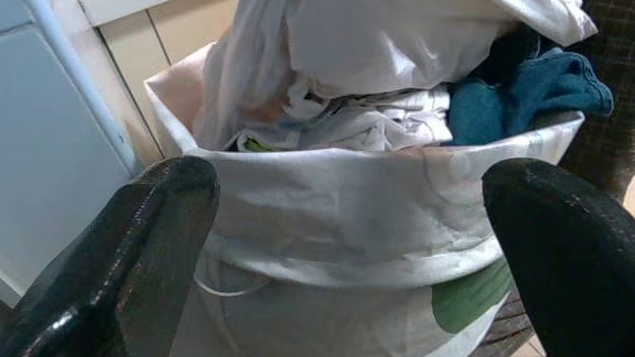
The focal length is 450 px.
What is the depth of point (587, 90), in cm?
36.7
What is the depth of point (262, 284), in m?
0.363
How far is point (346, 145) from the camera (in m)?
0.363
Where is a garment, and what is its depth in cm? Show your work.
Location: (557, 80)
Edges: (449, 112), (596, 78)
Apparent size = √((596 − 449)² + (112 − 78)²) = 151 px
Physical size ≈ 12.4 cm
Depth = focal length × physical size / apparent size = 450 × 12.4 / 151 = 37.0 cm
